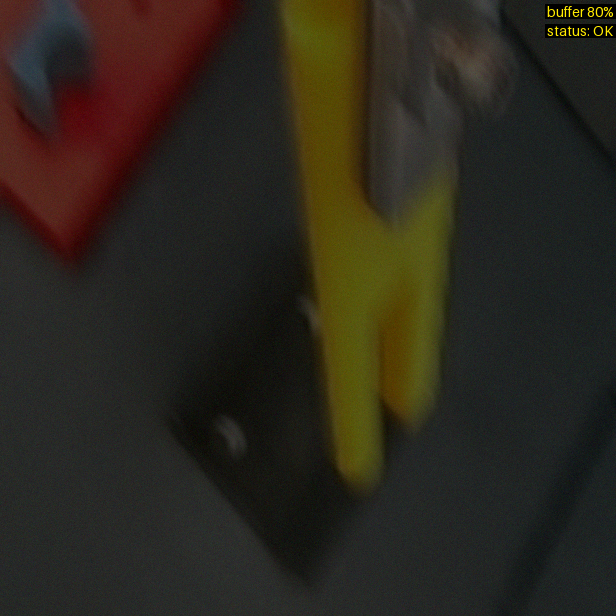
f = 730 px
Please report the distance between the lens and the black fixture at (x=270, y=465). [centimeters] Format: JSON {"value_cm": 44.6}
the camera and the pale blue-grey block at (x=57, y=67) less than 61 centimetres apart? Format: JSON {"value": true}
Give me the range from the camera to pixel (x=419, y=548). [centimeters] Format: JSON {"value_cm": 46.9}
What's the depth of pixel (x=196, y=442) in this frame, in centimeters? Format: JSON {"value_cm": 43.6}
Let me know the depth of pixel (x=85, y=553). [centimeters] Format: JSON {"value_cm": 42.2}
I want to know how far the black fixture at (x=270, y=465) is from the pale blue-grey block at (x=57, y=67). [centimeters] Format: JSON {"value_cm": 21.0}
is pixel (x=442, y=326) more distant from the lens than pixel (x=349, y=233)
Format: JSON {"value": true}
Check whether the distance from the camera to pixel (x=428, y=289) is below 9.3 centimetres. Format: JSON {"value": false}
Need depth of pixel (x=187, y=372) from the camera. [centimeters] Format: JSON {"value_cm": 44.8}
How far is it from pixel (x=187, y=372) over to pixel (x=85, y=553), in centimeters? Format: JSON {"value_cm": 9.7}
